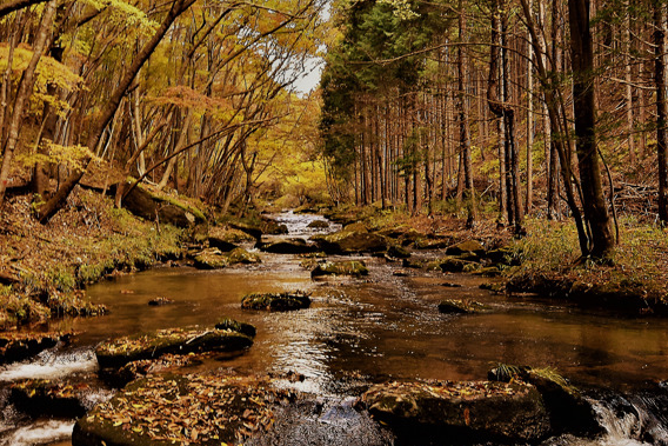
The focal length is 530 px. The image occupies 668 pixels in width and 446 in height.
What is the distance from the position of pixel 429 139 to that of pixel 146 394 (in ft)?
83.0

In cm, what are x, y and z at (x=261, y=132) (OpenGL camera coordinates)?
(-400, 491, -2862)

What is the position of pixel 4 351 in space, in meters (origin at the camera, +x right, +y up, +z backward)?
(-4.58, -1.78, -7.02)

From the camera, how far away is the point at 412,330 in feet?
29.8

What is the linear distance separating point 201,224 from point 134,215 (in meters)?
3.85

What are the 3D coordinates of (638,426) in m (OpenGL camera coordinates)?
(3.15, -2.12, -5.61)

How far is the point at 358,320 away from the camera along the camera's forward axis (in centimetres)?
981

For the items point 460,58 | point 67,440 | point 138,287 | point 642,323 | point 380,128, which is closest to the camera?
point 67,440

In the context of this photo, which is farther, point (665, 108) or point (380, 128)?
point (380, 128)

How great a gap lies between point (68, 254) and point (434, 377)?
1039 cm

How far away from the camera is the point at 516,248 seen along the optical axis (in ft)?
52.2

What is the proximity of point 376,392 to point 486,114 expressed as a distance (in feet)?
88.6

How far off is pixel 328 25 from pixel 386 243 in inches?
392

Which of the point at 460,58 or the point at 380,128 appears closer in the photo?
the point at 460,58

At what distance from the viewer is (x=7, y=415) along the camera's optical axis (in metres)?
5.52

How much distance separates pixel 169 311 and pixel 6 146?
5.16m

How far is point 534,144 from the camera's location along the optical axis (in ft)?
89.2

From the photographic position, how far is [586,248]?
12289mm

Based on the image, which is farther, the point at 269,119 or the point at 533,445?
the point at 269,119

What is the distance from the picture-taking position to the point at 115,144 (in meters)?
26.9

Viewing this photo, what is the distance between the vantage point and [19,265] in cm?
1065

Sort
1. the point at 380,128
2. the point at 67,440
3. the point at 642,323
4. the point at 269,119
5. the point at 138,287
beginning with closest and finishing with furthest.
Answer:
the point at 67,440, the point at 642,323, the point at 138,287, the point at 269,119, the point at 380,128

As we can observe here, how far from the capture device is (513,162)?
17.9 metres
